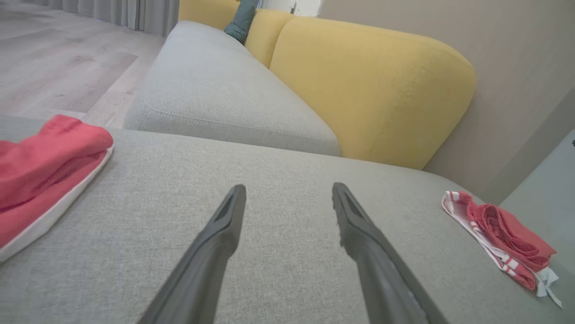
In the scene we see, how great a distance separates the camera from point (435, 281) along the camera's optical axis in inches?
9.04

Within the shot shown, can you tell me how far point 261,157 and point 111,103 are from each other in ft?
3.694

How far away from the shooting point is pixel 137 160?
9.48 inches

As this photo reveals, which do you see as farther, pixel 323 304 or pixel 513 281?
pixel 513 281

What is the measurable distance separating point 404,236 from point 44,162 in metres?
0.360

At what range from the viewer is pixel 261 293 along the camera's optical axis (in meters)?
0.162

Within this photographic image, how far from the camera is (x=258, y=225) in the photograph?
21.3cm

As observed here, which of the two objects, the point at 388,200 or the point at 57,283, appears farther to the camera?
the point at 388,200

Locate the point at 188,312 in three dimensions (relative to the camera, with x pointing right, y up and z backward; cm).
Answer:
(-2.4, -3.4, -5.2)

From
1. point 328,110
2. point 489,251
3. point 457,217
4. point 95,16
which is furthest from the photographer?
point 95,16

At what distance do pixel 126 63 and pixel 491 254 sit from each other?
7.107ft

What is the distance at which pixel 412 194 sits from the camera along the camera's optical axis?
39.4 centimetres

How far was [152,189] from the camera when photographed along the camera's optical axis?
0.209m

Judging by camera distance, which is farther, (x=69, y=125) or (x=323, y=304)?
(x=69, y=125)

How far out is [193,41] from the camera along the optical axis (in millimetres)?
1102

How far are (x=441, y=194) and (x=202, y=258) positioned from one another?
52.7cm

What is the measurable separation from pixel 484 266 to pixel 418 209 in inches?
4.27

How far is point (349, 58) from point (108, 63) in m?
1.663

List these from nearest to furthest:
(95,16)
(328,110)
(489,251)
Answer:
(489,251) < (328,110) < (95,16)

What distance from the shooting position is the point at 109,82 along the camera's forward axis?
1.227m

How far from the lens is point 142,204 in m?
0.191

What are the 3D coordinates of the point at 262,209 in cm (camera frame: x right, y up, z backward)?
(-2.6, -4.0, -23.3)

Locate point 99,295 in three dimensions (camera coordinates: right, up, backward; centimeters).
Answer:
(-11.5, -7.5, -12.8)
